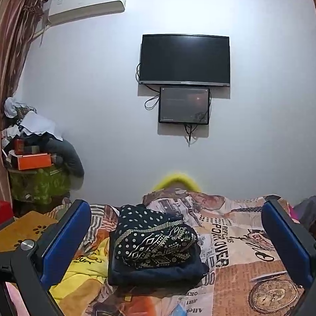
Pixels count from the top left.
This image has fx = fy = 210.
Check whether the width of the smaller screen at pixel (184, 104) is under 280 millimetres. No
